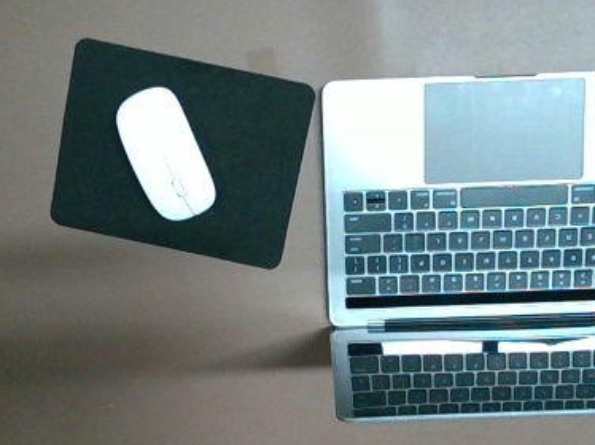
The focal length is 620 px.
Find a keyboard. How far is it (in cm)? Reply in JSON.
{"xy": [423, 247], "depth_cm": 53.0}
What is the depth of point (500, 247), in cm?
52.8
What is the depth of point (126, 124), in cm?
50.7
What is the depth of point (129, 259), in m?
0.544
